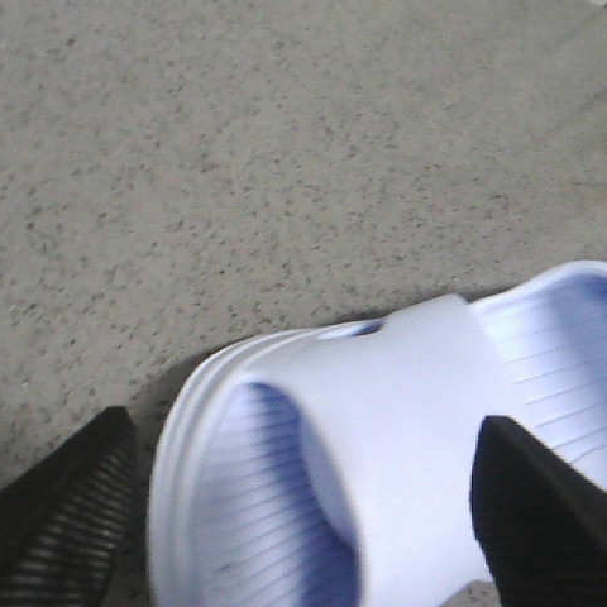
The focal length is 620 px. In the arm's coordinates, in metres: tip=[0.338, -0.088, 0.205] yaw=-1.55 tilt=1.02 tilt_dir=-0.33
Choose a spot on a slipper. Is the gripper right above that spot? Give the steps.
Slipper: at (315, 452)
Going straight down, the gripper lands at: (180, 517)
Error right in the picture ≈ 0.035 m
Error up in the picture ≈ 0.021 m
Picture right, in the arm's axes = (cos(yaw), sin(yaw)) = (cos(-1.55), sin(-1.55)) = (0.021, -1.000)
Picture up, in the arm's axes = (-sin(yaw), cos(yaw)) = (1.000, 0.021)
Move = error right · picture right + error up · picture up = 0.035 · (0.021, -1.000) + 0.021 · (1.000, 0.021) = (0.022, -0.035) m
Target = tip + move = (0.338, -0.088) + (0.022, -0.035) = (0.360, -0.123) m
Length of the move = √(0.022² + (-0.035)²) = 0.041 m
Lined up (within 0.02 m)? 0.041 ≥ 0.02, so no
